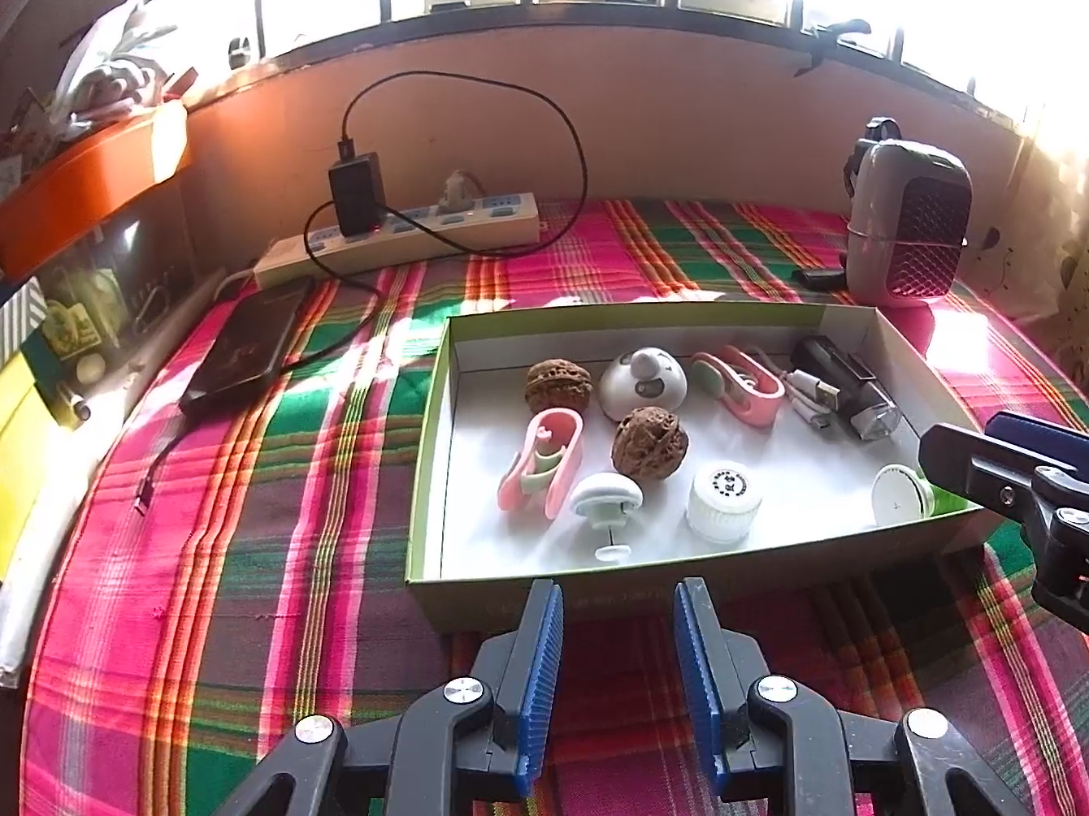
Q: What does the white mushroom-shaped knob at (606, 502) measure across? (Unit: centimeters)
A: 2.0 centimeters
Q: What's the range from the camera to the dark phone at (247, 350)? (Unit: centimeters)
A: 25.4 centimeters
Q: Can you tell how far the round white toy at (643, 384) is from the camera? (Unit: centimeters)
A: 21.9 centimeters
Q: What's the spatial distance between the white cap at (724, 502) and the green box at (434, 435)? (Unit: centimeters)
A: 11.2 centimeters
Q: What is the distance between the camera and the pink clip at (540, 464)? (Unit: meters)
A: 0.195 meters
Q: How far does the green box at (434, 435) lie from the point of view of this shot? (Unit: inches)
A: 7.3 inches
